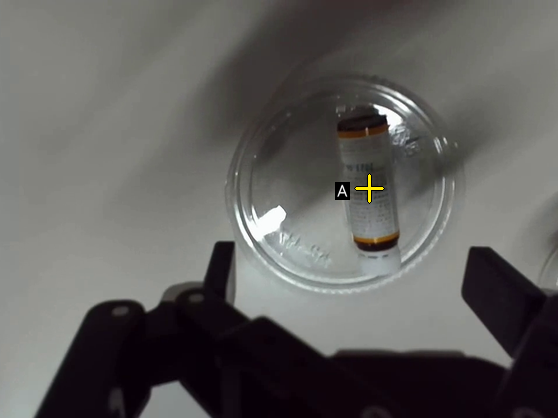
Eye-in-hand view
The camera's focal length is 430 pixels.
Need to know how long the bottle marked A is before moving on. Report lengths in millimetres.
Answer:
89 mm
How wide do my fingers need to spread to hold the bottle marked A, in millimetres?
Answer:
26 mm
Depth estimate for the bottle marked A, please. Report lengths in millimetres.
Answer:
208 mm
